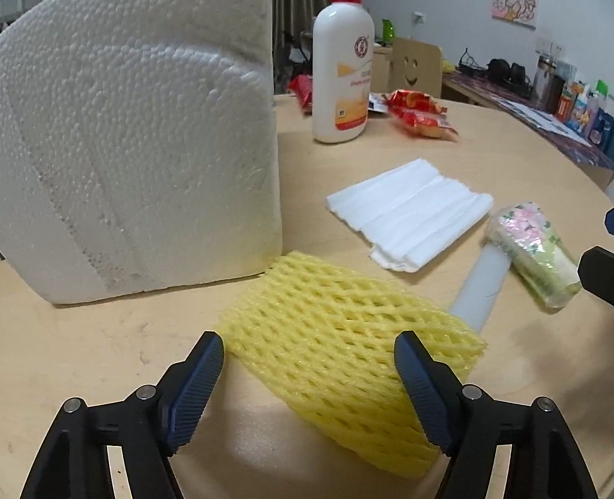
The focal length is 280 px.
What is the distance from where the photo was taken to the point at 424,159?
0.825ft

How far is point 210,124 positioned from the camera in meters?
0.086

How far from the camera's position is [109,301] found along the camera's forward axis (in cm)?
13.7

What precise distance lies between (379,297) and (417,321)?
0.020 meters

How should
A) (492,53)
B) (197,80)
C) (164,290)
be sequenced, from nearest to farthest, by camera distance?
1. (197,80)
2. (164,290)
3. (492,53)

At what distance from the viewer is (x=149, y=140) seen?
0.274 feet

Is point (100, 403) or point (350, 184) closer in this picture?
point (100, 403)

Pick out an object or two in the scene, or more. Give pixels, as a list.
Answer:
- yellow foam net [343, 345]

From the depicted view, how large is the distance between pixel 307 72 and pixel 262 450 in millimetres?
2911

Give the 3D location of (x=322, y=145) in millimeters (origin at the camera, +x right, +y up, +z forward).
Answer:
(15, 101, 261)

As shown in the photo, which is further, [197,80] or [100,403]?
[100,403]

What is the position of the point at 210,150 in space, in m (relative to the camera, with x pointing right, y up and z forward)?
(-0.035, 0.036, 0.094)

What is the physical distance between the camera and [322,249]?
166mm

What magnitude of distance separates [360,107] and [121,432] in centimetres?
29.2

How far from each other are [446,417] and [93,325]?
176 millimetres

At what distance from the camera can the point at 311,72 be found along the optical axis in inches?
92.96

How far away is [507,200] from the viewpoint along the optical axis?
0.699ft

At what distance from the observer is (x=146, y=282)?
13.4 centimetres
